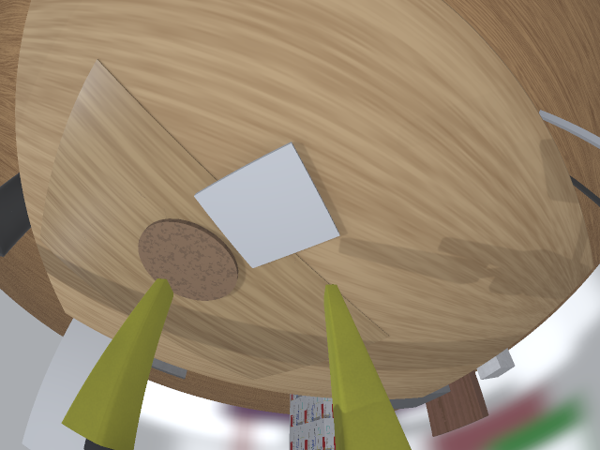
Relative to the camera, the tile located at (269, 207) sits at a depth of 0.148 m.
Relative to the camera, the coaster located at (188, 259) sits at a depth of 0.172 m.
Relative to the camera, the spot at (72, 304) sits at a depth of 0.244 m.
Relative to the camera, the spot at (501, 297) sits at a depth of 0.223 m.
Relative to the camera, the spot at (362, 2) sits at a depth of 0.083 m.
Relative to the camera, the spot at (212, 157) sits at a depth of 0.132 m.
